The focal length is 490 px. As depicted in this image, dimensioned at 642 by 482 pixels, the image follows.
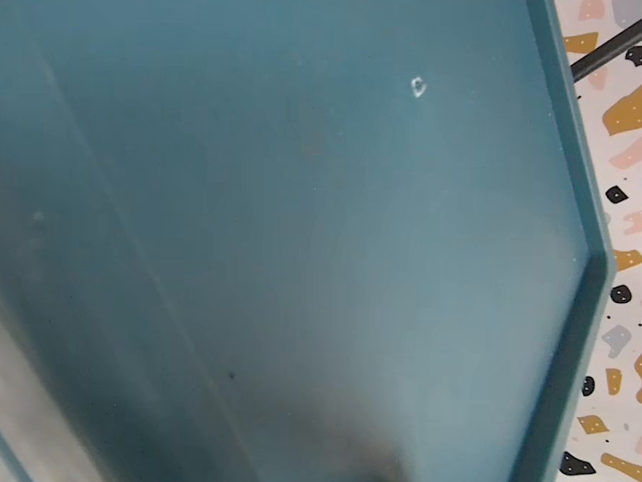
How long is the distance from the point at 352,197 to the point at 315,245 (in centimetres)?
1.4

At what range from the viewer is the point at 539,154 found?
0.178 meters

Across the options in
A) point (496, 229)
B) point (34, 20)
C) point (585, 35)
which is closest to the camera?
point (34, 20)

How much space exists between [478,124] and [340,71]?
0.192 ft

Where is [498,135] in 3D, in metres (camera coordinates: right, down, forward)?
(0.045, -0.027, 0.153)

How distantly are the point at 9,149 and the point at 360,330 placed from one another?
6.8 cm

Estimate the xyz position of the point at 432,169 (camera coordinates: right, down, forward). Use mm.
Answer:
(23, -15, 121)

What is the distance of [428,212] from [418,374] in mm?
33

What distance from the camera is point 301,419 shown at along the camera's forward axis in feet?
0.259

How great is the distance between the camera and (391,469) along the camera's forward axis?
98 millimetres

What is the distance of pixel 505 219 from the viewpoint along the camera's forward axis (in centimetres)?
15.2

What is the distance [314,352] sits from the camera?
0.083m

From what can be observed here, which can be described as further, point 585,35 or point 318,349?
point 585,35

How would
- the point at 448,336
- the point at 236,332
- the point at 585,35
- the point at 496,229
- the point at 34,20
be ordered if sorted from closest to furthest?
the point at 34,20
the point at 236,332
the point at 448,336
the point at 496,229
the point at 585,35

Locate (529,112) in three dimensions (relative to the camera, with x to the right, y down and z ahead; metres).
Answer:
(0.059, -0.036, 0.173)

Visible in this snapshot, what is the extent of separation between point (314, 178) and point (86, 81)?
4.4 cm

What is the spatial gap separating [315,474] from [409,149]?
0.065m

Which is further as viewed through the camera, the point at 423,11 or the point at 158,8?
the point at 423,11

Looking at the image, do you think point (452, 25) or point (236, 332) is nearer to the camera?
point (236, 332)

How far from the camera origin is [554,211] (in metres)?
0.186

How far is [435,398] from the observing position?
11.4 cm

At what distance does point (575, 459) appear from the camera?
792mm

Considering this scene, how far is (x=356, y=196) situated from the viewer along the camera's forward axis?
97 millimetres
